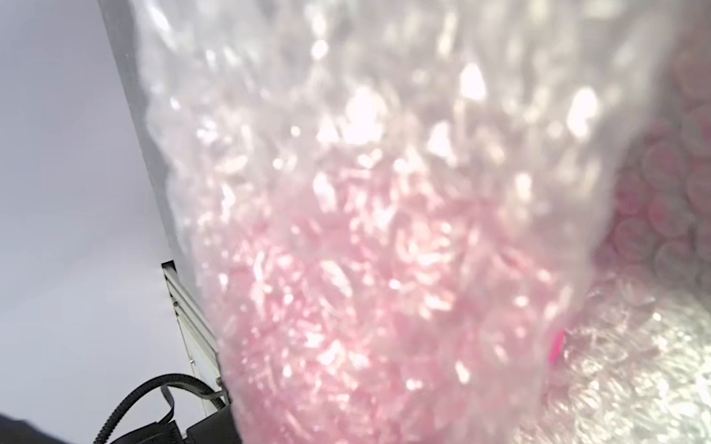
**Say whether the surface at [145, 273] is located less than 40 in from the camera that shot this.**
yes

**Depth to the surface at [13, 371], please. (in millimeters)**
approximately 625 mm

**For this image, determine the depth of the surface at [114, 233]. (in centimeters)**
approximately 63.3 cm

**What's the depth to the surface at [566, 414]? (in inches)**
approximately 4.8 in

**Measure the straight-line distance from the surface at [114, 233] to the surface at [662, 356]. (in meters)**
approximately 0.654 m

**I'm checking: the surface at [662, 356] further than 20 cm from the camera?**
no

